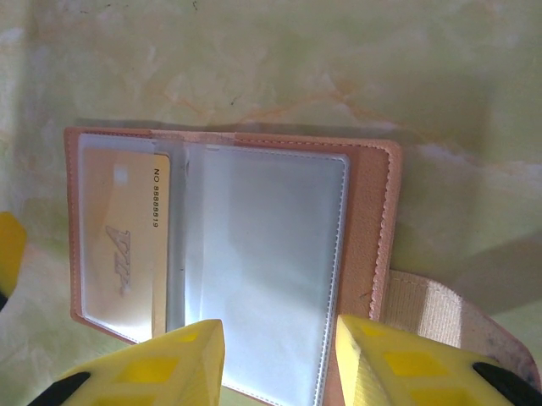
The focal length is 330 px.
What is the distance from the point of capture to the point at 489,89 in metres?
0.09

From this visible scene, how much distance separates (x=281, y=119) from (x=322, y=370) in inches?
3.72

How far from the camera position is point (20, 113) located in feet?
0.62

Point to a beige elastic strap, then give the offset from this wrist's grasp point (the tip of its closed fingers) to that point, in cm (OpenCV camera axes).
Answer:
(432, 309), offset (4.9, -0.3, 1.2)

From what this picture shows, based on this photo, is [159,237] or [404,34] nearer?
[404,34]

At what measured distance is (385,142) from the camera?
104mm

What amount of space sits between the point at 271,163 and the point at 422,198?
5.1 centimetres

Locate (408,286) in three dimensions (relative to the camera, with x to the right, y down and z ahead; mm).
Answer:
(44, 27, 107)

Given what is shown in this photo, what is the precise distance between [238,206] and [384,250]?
54 mm

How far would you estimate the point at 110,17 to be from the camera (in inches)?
5.95

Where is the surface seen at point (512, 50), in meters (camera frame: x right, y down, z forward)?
(0.065, -0.042, 0.089)

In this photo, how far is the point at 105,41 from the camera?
0.15m

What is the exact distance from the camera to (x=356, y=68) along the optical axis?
0.350 feet

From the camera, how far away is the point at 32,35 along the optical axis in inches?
6.99

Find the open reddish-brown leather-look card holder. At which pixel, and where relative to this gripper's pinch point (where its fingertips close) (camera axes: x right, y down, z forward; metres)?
[377, 212], offset (0.032, -0.033, 0.015)

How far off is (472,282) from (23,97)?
238mm

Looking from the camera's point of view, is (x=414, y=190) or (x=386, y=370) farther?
(x=414, y=190)

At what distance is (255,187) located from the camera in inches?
4.76

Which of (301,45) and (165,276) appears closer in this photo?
(301,45)
